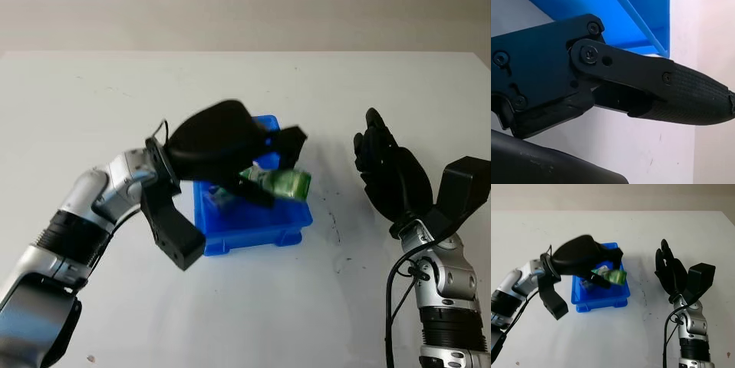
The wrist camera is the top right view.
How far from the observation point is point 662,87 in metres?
0.09

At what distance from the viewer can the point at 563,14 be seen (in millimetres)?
232

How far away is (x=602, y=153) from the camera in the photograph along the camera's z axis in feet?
0.95

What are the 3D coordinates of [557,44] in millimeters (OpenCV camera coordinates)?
(-15, -13, 82)

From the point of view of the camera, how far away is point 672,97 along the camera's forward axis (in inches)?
3.63

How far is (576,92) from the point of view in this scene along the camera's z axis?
0.08m

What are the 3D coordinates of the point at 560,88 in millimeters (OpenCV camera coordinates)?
(-14, -1, 79)

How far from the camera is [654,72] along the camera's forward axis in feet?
0.30

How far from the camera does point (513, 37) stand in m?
0.08

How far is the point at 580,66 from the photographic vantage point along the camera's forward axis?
80 millimetres

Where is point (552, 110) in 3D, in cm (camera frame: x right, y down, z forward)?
(-1.6, 0.5, 7.9)

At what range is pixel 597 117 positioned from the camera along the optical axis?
0.29 m
